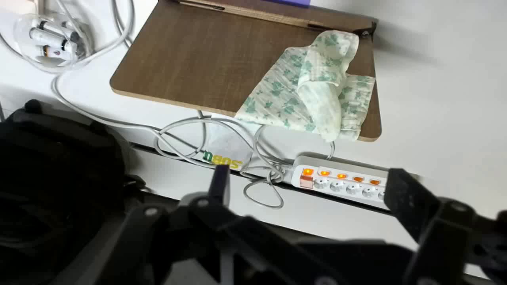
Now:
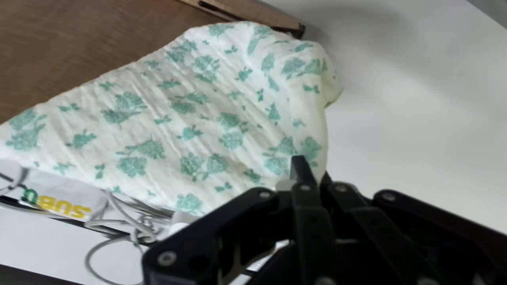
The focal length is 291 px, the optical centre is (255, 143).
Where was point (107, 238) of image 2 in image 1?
[250, 181]
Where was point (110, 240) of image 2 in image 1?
[252, 182]
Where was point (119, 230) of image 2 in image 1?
[257, 176]
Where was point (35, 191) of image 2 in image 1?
[211, 153]
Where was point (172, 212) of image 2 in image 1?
[292, 160]
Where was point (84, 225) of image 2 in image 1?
[239, 172]
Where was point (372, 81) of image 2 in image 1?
[432, 48]
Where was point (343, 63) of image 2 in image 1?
[407, 40]
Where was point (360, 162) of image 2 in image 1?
[429, 109]
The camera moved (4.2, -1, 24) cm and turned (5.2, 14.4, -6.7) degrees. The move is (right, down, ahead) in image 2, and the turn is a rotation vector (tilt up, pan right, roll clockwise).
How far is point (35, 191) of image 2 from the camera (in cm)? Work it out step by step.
In image 1: (211, 153)
Lens distortion: small
With the camera's turn undone = (211, 153) rotated by (-5.2, -14.4, 6.7) degrees = (128, 171)
Shift in x = 128 − 35 = 93 px
Pixels from centre = 128 − 255 = -127 px
Depth = (focal length × move right − pixels from centre × move ahead) ÷ shift = (291 × 4.2 − (-127) × 24) ÷ 93 = (1222.2 − (-3048)) ÷ 93 = 4270.2 ÷ 93 = 45.9 cm
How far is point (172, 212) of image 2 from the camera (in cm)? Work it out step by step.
In image 1: (292, 160)
Lens distortion: small
With the camera's turn undone = (292, 160) rotated by (-5.2, -14.4, 6.7) degrees = (215, 187)
Shift in x = 215 − 172 = 43 px
Pixels from centre = 215 − 255 = -40 px
Depth = (focal length × move right − pixels from centre × move ahead) ÷ shift = (291 × 4.2 − (-40) × 24) ÷ 43 = (1222.2 − (-960)) ÷ 43 = 2182.2 ÷ 43 = 50.7 cm
